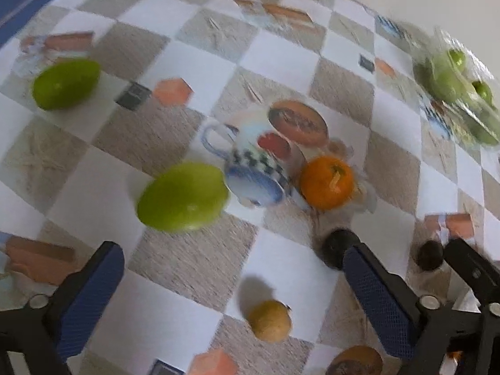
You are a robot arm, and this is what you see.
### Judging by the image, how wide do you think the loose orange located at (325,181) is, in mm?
It's about 38 mm across.

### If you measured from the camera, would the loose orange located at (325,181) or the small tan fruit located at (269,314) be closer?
That's the small tan fruit.

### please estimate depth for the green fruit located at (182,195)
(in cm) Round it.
Around 14 cm.

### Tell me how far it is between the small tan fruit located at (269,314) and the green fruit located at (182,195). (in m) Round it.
That's roughly 0.08 m.

